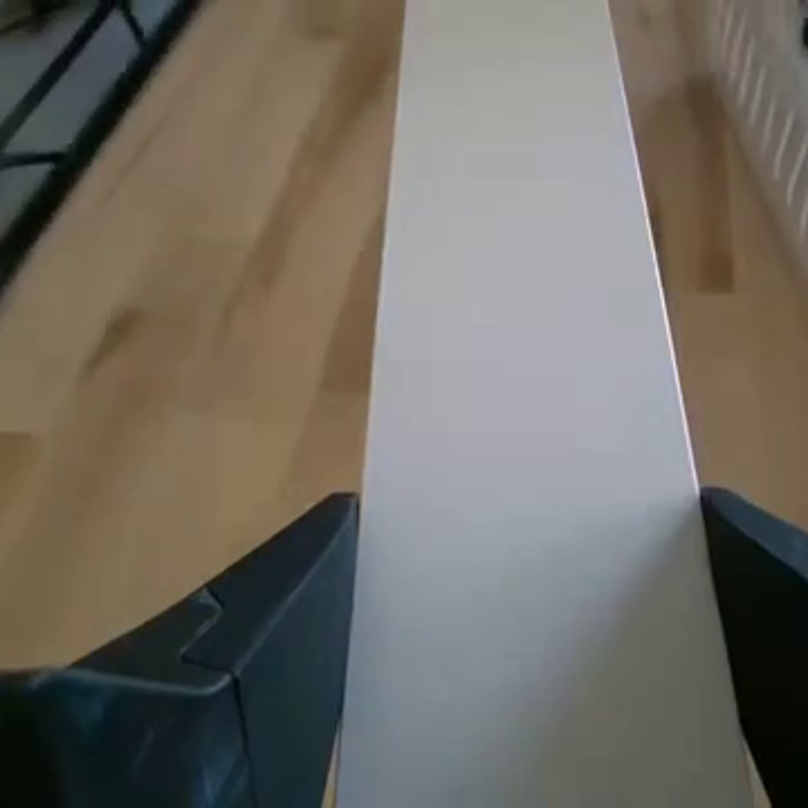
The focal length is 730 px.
the flat white strip located at (524, 337) forward separation from the jaw tips along the gripper's axis (centimeters):
1.5
shift to point the jaws at the flat white strip located at (524, 337) (centimeters; count left and up as positive):
(+0.2, +2.6)
